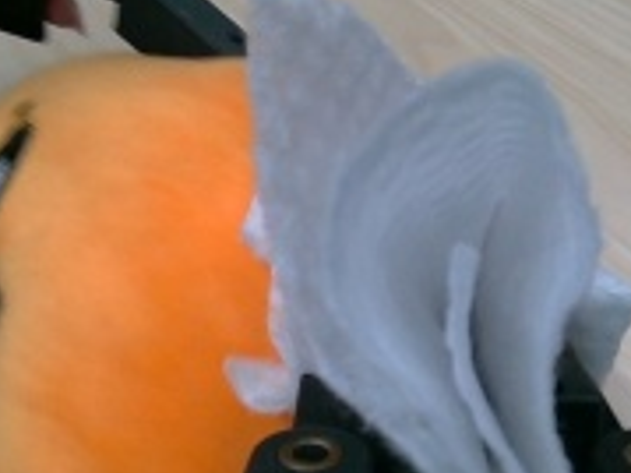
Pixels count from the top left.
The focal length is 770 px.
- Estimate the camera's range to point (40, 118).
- 13.5 centimetres.
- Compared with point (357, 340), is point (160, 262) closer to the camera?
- No.
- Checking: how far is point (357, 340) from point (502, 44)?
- 23.0 centimetres.
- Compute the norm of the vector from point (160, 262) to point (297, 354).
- 4.3 centimetres.
